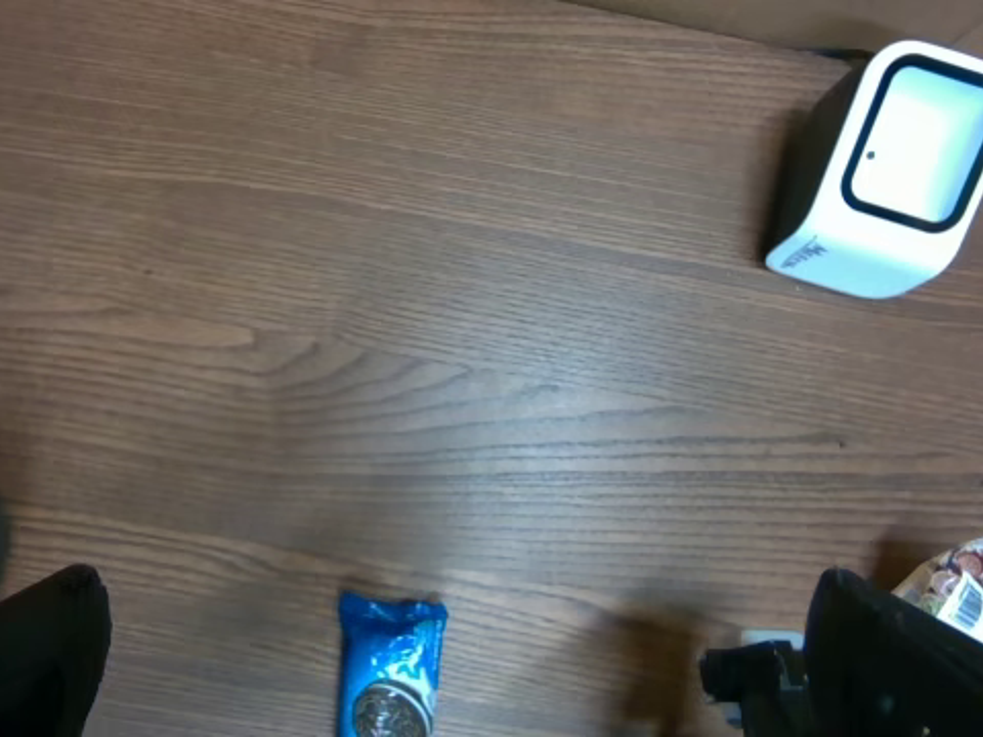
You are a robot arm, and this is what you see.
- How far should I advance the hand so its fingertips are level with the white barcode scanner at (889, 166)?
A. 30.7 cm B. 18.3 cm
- A. 30.7 cm
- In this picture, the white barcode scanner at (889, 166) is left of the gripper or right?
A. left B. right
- B. right
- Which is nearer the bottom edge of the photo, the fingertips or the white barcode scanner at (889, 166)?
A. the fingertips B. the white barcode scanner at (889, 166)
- A. the fingertips
